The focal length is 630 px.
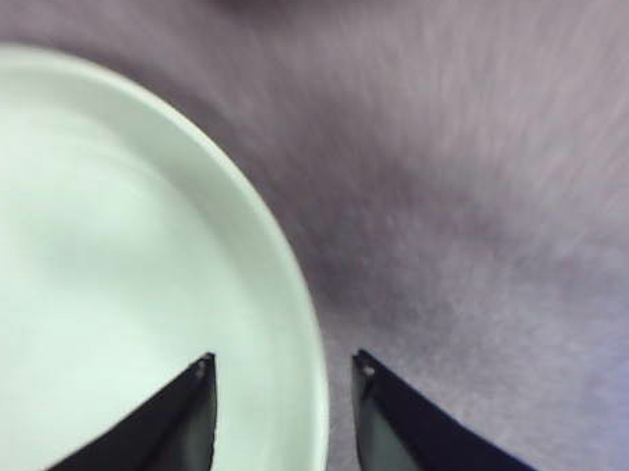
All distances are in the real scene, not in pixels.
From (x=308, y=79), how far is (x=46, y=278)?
4.40 inches

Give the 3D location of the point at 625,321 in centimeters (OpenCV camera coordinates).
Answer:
(8.9, 2.5, 18.5)

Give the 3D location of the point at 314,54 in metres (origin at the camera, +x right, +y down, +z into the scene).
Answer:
(0.000, -0.058, 0.201)

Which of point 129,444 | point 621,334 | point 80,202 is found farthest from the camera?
point 80,202

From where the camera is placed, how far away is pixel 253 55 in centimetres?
20.5

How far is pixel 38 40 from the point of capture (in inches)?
8.74

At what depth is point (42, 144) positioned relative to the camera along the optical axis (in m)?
0.21

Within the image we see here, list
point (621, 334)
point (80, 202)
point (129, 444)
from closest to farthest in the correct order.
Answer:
point (129, 444)
point (621, 334)
point (80, 202)

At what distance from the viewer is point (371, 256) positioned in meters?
0.20

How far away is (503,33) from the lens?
0.19 m

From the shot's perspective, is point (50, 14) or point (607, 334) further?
point (50, 14)

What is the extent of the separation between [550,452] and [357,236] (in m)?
0.09

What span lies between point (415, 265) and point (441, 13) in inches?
3.04

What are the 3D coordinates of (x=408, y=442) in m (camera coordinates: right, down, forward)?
(0.014, 0.030, 0.092)

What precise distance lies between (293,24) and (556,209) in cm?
9.9

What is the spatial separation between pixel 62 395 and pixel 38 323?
2.6 centimetres

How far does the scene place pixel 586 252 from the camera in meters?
0.19

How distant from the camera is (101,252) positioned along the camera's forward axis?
208mm

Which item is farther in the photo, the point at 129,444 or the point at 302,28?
the point at 302,28

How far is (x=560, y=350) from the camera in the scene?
0.617ft

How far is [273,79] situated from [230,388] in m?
0.10

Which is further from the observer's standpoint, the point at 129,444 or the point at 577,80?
the point at 577,80

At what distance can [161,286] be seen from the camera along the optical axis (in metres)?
0.20
